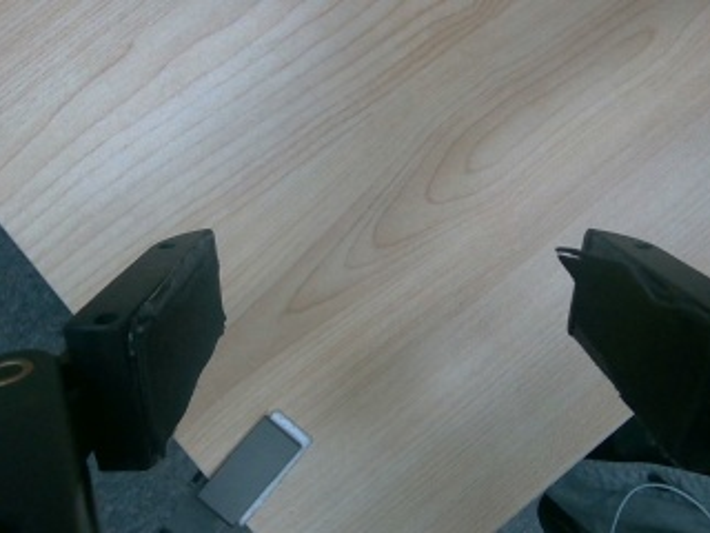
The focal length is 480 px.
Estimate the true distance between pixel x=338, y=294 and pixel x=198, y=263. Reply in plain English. 4.7 inches or so.
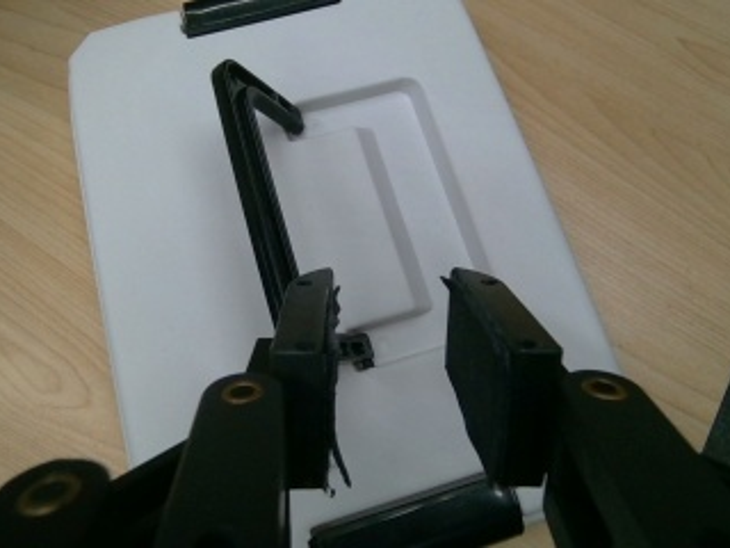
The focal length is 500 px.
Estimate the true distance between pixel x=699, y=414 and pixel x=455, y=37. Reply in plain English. 7.3 inches or so.
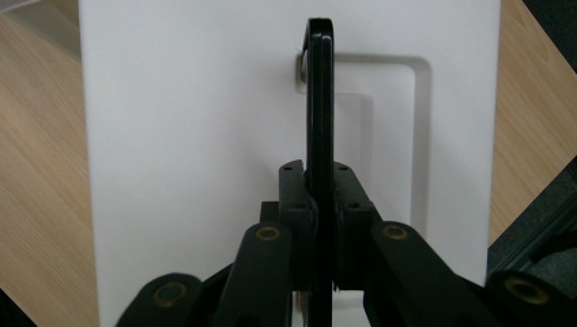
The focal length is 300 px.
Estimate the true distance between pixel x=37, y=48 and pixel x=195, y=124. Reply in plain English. 8.8 inches or so.
